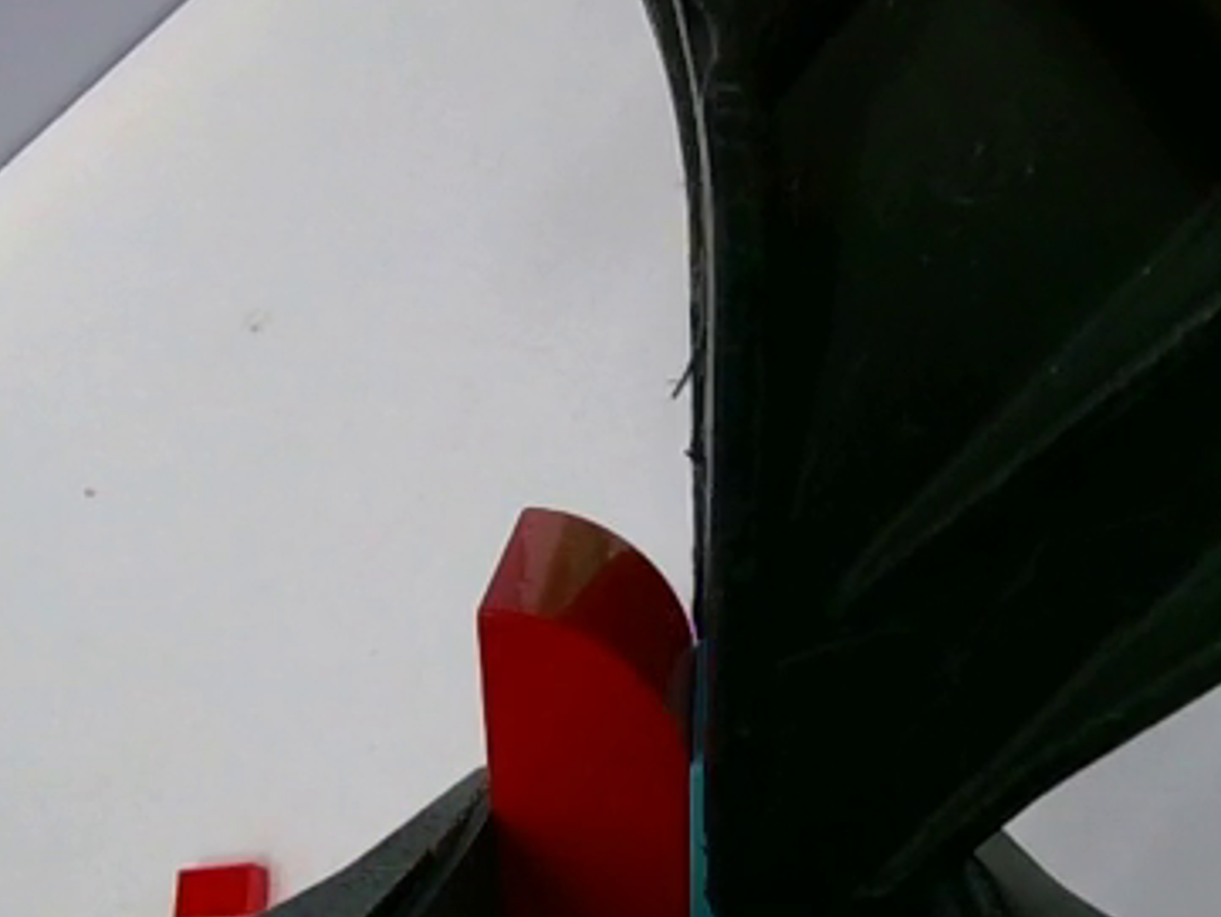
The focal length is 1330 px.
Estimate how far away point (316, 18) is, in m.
0.53
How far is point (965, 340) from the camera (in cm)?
10.0
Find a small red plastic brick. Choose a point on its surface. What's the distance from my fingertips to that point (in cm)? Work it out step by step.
Where the fingertips would meet: at (714, 799), depth ≈ 14.9 cm
Small red plastic brick: at (218, 895), depth ≈ 38.9 cm
Ahead = object depth - fingertip depth = 38.9 - 14.9 = 24.0 cm
Right of the fingertips ≈ -15.6 cm
Down from the fingertips ≈ 5.7 cm
Distance = √(ahead² + right² + down²) = √(24.0² + (-15.6)² + 5.7²) = 29.2 cm
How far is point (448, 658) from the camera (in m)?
0.42
